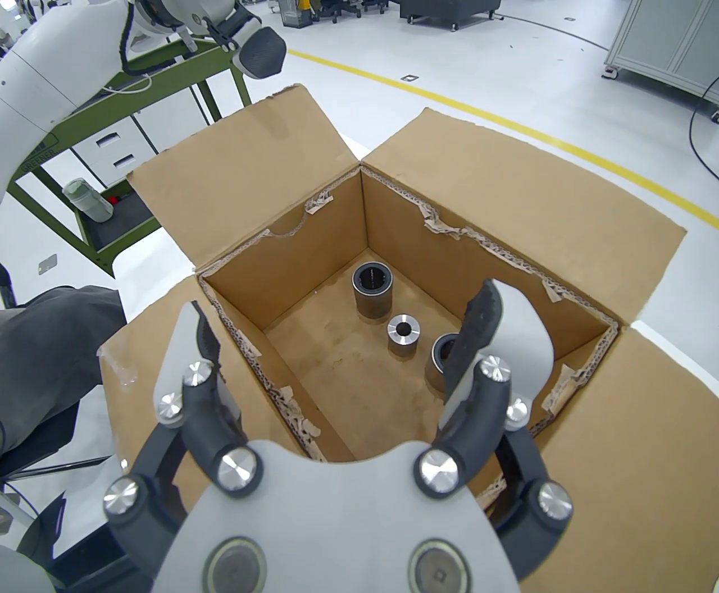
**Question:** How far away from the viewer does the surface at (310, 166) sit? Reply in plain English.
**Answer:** Looks like 30.4 cm.

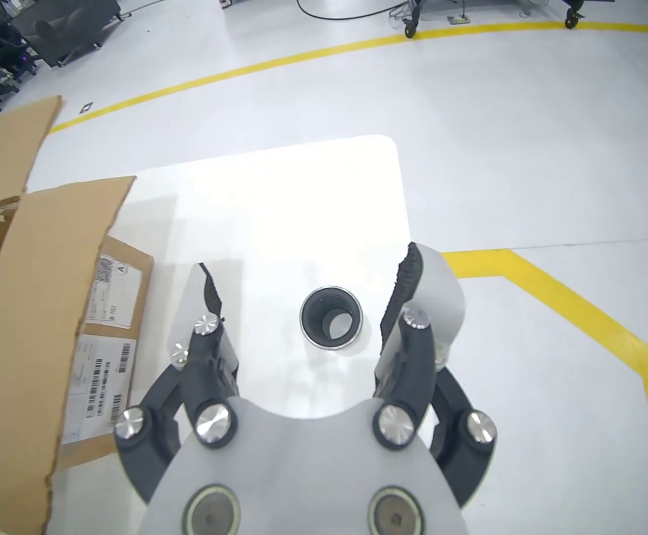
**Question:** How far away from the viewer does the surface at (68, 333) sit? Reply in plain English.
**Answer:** Looks like 12.5 cm.

